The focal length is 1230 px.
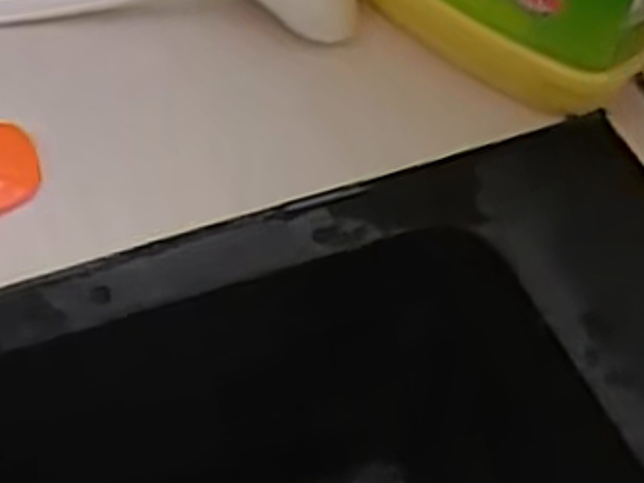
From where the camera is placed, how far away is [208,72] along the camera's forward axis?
0.621 m

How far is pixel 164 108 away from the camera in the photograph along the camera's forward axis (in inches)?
24.40

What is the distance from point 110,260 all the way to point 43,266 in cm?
3.0

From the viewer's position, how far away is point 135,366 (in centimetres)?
53.4

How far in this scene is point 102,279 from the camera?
530 millimetres

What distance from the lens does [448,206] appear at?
1.892 ft

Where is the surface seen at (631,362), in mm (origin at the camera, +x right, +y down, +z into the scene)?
(120, 46, 534)

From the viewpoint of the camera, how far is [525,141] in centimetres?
60.4

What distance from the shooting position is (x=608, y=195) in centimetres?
57.8

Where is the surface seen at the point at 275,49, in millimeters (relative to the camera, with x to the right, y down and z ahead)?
(-23, -97, 624)

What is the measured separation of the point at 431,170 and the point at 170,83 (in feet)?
0.448

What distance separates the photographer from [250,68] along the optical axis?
0.619m

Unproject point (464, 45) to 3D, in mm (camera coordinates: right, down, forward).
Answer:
(66, -95, 609)

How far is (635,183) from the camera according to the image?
58.1 centimetres
